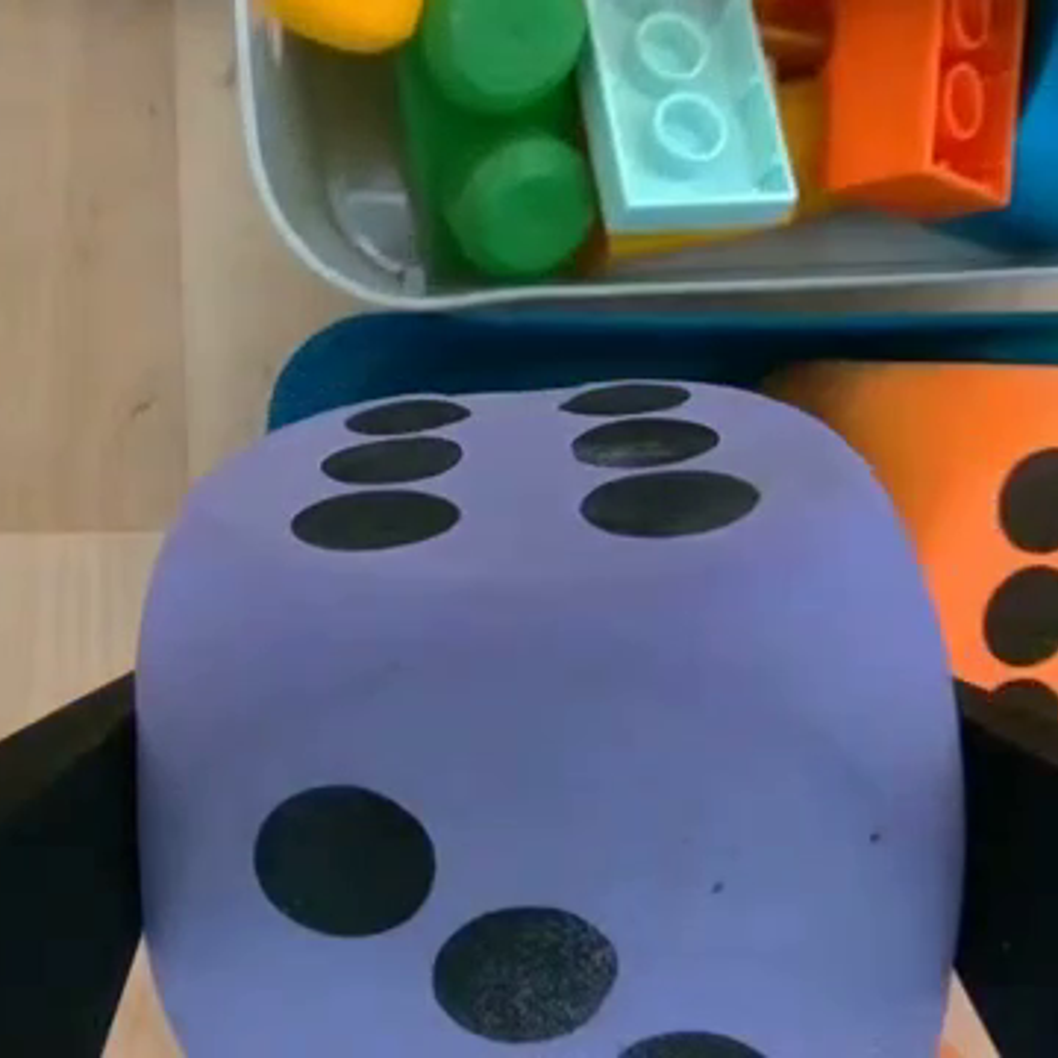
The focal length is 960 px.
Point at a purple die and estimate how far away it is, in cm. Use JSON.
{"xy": [551, 768], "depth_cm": 7.3}
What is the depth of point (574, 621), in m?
0.073
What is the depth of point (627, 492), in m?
0.087
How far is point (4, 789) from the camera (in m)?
0.073
